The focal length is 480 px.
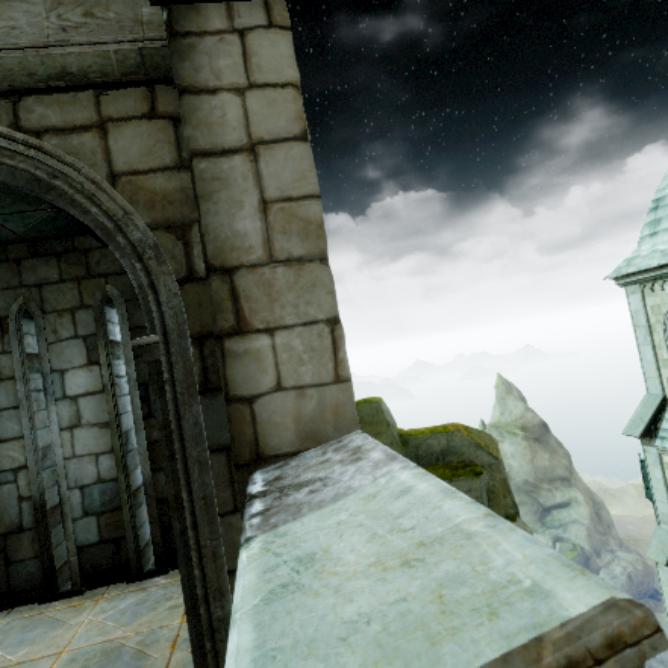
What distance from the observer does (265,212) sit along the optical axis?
2.78m

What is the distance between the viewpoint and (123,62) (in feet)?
9.87

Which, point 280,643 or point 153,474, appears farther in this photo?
point 153,474

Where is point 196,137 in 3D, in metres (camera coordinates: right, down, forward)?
(-0.78, -1.12, 2.74)

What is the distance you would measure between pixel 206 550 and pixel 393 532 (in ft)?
6.60

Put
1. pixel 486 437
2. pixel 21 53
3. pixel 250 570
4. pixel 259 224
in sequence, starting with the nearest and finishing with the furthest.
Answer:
pixel 250 570 → pixel 259 224 → pixel 21 53 → pixel 486 437

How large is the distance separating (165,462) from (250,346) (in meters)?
0.97

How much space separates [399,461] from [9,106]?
312 centimetres

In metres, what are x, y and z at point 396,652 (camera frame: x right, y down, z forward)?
(0.10, 0.52, 0.80)

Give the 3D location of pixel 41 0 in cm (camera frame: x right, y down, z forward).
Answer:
(-193, -220, 318)

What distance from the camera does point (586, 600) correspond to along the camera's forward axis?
751 mm

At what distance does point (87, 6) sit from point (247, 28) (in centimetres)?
126

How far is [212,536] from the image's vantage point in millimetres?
2853

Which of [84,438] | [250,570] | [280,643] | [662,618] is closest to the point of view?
[280,643]

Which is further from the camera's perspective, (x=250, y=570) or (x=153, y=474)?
(x=153, y=474)

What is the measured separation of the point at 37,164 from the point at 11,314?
372cm

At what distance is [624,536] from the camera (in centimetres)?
7844

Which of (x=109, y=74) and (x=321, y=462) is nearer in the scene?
(x=321, y=462)

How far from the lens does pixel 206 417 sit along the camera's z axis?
3.00 meters

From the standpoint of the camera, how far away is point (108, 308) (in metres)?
6.24

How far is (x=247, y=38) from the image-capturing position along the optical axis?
2833mm

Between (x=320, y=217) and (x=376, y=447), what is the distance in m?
1.38

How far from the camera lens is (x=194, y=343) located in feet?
9.91
